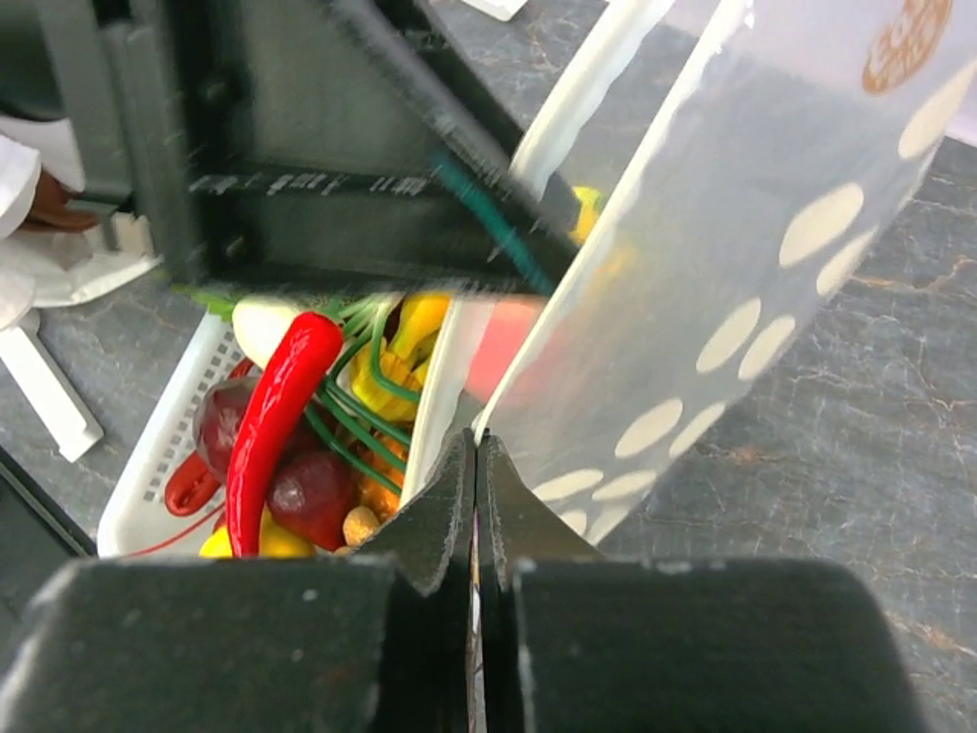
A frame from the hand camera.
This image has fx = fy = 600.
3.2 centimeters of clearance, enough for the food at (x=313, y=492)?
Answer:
No
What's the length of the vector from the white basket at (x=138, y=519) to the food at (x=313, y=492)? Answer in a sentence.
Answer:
The Euclidean distance from the white basket at (x=138, y=519) to the food at (x=313, y=492) measures 15.8 centimeters.
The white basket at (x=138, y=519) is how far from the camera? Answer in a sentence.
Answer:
From the lens, the white basket at (x=138, y=519) is about 40.6 centimeters away.
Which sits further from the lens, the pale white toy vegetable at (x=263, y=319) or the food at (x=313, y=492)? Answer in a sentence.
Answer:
Of the two, the food at (x=313, y=492) and the pale white toy vegetable at (x=263, y=319), the farther is the pale white toy vegetable.
